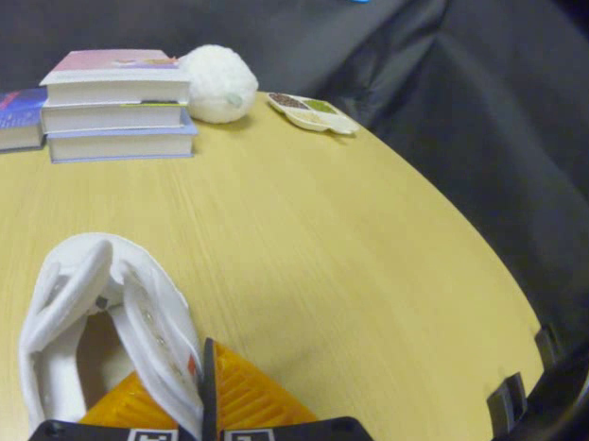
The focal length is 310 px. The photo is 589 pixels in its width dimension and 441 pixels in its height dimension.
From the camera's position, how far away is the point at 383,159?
54.2 centimetres

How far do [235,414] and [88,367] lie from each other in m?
0.101

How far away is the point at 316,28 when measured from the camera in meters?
0.655

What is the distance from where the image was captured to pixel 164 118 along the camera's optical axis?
303 mm

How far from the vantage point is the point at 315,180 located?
378 mm

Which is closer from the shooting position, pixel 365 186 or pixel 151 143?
pixel 151 143

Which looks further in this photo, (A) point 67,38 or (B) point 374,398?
(A) point 67,38

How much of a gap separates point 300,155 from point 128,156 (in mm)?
232

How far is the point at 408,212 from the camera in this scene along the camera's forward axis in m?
0.393

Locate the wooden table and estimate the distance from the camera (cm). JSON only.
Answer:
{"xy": [346, 255], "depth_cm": 27.6}

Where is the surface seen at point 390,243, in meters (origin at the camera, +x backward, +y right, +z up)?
(-0.317, 0.103, -0.026)

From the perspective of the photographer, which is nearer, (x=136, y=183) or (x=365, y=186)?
(x=136, y=183)

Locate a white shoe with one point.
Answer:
[105, 321]

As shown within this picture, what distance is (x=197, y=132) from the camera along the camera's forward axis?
0.328m

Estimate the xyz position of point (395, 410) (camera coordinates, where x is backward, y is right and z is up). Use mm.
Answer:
(-160, 79, -136)

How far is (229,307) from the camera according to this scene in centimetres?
19.0

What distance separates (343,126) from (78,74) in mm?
451

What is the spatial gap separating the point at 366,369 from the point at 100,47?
0.765 metres

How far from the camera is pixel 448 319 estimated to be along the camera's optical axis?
248 millimetres
